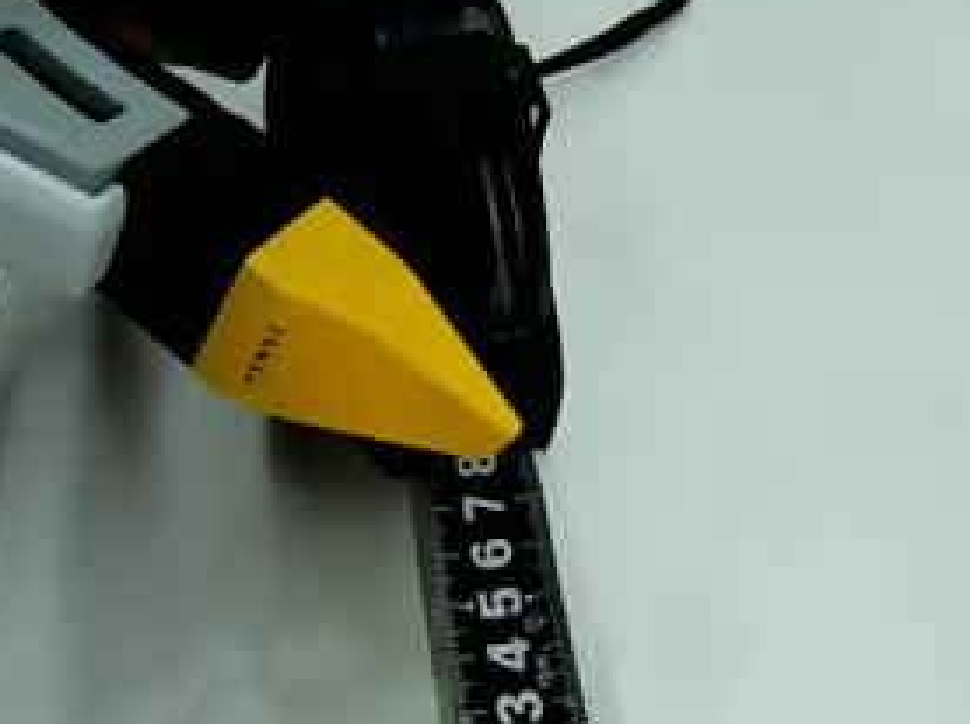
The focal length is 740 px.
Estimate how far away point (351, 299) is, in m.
0.104
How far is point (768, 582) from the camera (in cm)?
14.9
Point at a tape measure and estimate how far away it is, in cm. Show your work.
Location: (509, 676)
Edge pixels: (438, 685), (572, 657)
Apparent size = √((572 − 438)² + (685 − 657)²) = 137 px
Physical size ≈ 2.3 cm
Distance = focal length × physical size / apparent size = 740 × 2.3 / 137 = 12.4 cm
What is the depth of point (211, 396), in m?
0.182
